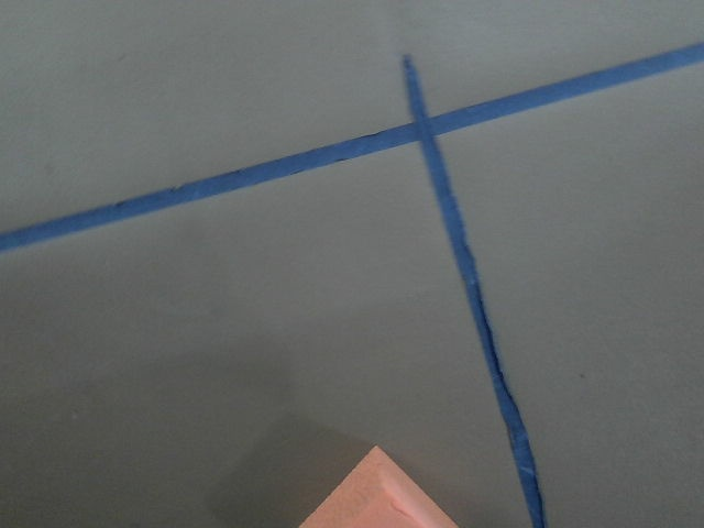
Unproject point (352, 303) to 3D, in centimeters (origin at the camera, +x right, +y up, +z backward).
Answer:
(0.0, -1.9, -26.3)

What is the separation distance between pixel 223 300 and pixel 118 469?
98 mm

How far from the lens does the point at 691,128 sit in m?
0.269

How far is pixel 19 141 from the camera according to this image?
270mm

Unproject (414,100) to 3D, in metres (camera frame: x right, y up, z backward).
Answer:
(0.033, 0.088, -0.271)

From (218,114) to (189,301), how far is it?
0.326 feet

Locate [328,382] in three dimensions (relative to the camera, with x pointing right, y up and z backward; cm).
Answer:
(-1.2, -5.8, -25.9)

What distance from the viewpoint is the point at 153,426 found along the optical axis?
25.7cm

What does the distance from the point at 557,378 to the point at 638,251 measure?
0.258ft

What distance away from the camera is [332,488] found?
0.255 meters

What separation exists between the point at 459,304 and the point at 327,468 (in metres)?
0.106

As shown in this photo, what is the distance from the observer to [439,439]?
0.843 feet

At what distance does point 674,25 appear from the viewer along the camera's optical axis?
27.4 centimetres

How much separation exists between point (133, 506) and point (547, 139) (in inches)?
11.11

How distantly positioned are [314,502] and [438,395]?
0.081 metres

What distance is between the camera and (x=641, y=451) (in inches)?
10.08

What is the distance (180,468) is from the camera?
0.255 m

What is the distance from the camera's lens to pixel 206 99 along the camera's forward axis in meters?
0.271
